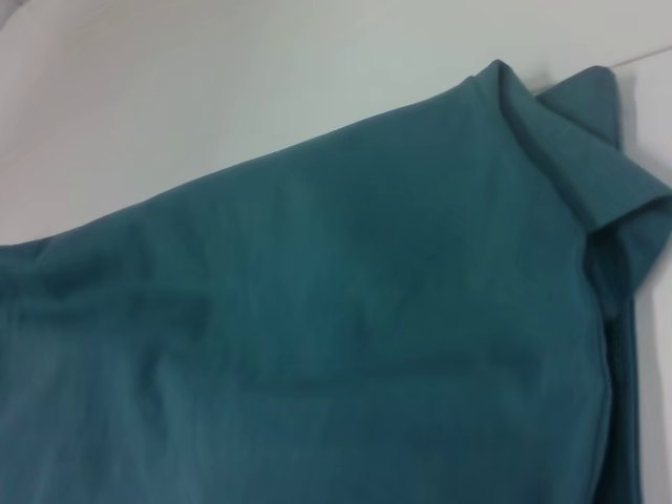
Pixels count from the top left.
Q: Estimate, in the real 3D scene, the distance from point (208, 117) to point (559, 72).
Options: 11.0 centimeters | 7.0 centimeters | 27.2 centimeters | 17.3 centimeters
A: 27.2 centimeters
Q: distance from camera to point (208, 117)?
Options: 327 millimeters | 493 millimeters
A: 493 millimeters
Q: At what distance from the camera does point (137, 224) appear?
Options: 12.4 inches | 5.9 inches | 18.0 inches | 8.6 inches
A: 18.0 inches
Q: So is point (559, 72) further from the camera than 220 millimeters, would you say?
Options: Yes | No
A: Yes
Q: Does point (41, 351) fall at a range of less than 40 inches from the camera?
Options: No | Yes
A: Yes
